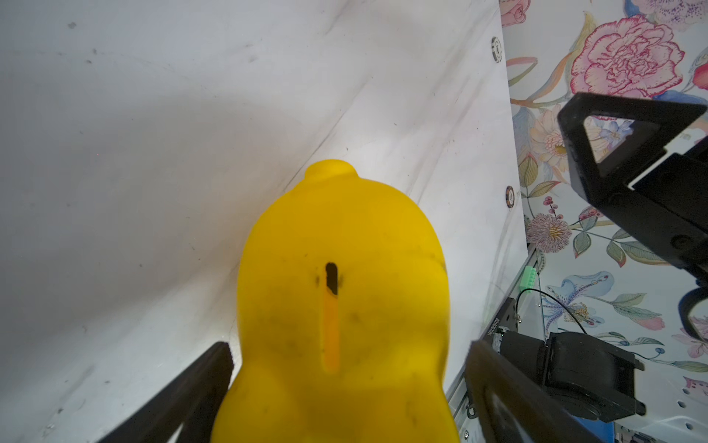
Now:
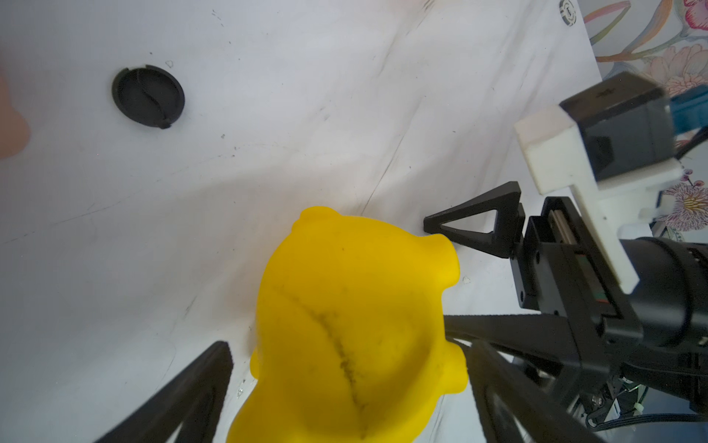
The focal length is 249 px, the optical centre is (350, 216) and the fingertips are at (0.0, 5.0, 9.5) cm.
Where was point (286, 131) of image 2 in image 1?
[191, 55]
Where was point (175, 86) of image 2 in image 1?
out of view
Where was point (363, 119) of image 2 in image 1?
[302, 77]
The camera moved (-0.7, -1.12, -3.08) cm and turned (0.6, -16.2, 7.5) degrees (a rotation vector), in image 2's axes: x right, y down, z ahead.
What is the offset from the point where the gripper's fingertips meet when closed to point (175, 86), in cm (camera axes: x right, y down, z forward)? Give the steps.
In image 1: out of view, so can't triangulate
Estimated depth: about 15.6 cm
Right of the camera: about -11.0 cm
Down from the camera: about -7.6 cm
From the fingertips = (right, down, depth) - fingertips = (-11.0, -7.6, 15.6) - (0.0, 5.0, 9.5) = (-11.0, -12.6, 6.1) cm
Between the fingers? no
